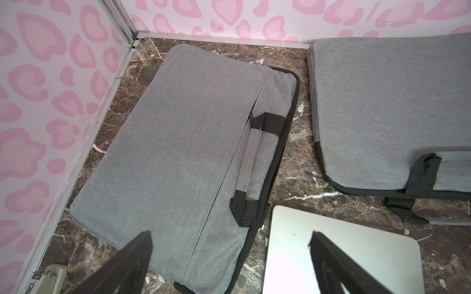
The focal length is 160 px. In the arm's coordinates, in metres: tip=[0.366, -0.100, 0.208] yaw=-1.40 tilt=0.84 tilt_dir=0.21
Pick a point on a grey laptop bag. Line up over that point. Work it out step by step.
Grey laptop bag: at (182, 179)
Where the gripper would land: (235, 224)
Gap right in the image ~ -0.089 m
Gap up in the image ~ 0.066 m
Image right, in the arm's axes = (cos(yaw), sin(yaw)) = (cos(-1.40), sin(-1.40)) = (0.170, -0.985)
Image up, in the arm's axes = (-sin(yaw), cos(yaw)) = (0.985, 0.170)
Move = gap right * image right + gap up * image up = -0.089 * (0.170, -0.985) + 0.066 * (0.985, 0.170) = (0.050, 0.099) m
Target = tip + move = (0.366, -0.100) + (0.050, 0.099) = (0.416, -0.001) m
Distance to move = sqrt(0.050**2 + 0.099**2) = 0.111 m
Lined up before the move (within 0.02 m)? 0.111 >= 0.02, so no
